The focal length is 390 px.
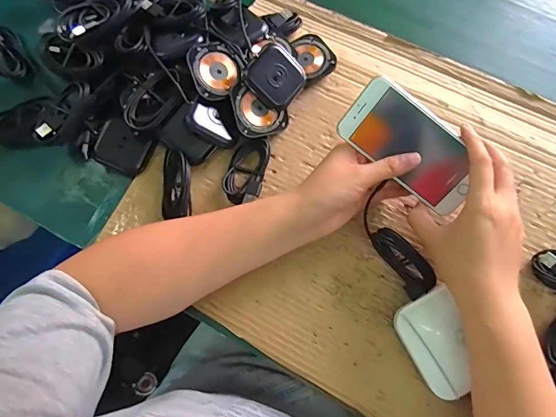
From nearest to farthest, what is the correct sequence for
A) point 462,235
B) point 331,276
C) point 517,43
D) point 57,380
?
1. point 57,380
2. point 462,235
3. point 331,276
4. point 517,43

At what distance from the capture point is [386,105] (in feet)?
1.148

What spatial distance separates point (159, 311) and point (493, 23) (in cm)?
55.6

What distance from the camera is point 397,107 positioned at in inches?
13.74

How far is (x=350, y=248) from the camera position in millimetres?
403

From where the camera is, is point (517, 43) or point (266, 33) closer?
point (266, 33)

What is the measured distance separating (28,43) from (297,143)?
0.362 meters

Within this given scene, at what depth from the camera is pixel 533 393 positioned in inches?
11.79

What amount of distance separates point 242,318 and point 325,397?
0.138 metres

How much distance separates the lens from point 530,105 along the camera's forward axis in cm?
43.8

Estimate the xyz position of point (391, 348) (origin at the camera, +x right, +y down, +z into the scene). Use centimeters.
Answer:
(11.1, 13.7, 37.8)

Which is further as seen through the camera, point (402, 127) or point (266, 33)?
point (266, 33)

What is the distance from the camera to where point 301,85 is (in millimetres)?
431

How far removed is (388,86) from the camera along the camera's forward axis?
1.125ft

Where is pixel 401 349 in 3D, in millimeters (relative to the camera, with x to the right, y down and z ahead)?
(120, 137, 376)

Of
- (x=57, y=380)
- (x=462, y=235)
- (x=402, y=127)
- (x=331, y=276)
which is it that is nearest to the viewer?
(x=57, y=380)

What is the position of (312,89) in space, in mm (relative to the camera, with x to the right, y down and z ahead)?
(41, -138, 455)

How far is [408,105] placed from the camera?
34.6cm

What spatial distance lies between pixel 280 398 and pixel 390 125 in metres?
0.335

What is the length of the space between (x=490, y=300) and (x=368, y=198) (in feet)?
0.468

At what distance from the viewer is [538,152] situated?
0.417m

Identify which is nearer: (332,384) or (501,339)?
(501,339)

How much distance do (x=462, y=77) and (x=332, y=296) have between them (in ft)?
0.979
